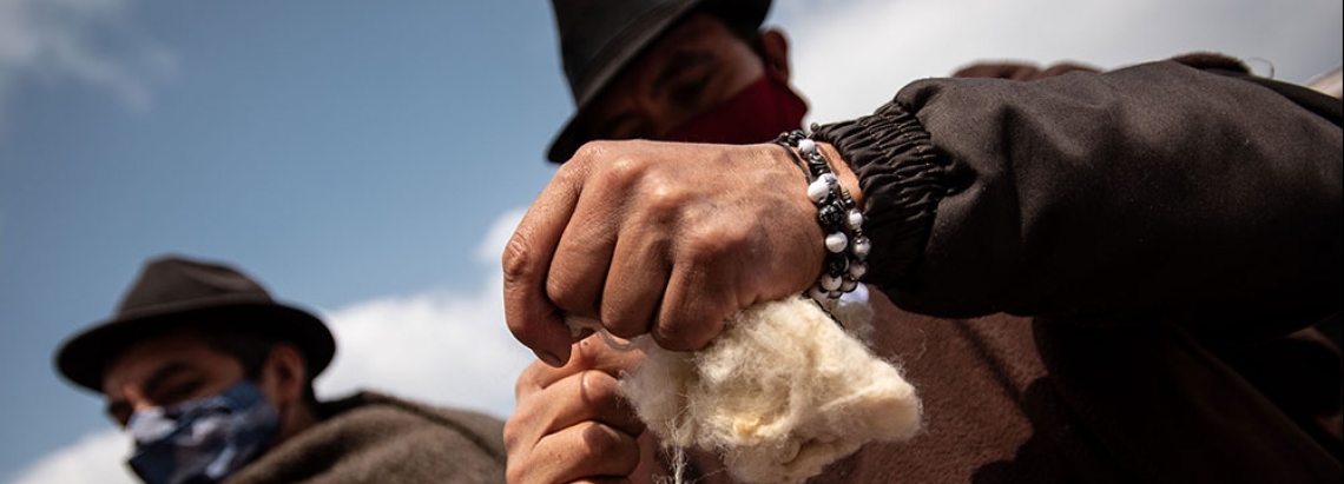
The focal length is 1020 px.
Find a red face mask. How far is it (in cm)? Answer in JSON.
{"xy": [746, 115], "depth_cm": 89.2}
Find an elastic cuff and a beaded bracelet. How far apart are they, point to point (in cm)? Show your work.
Elastic cuff: pixel (891, 185), depth: about 42.4 cm
Beaded bracelet: pixel (831, 220), depth: about 41.2 cm
Offset across the image: about 3.1 cm
Depth offset = 42.4 - 41.2 = 1.2 cm
Distance = sqrt(offset across the image^2 + depth offset^2) = sqrt(3.1^2 + 1.2^2) = 3.3 cm
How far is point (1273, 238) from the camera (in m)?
0.476
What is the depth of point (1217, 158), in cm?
46.3
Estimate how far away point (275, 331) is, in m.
1.329
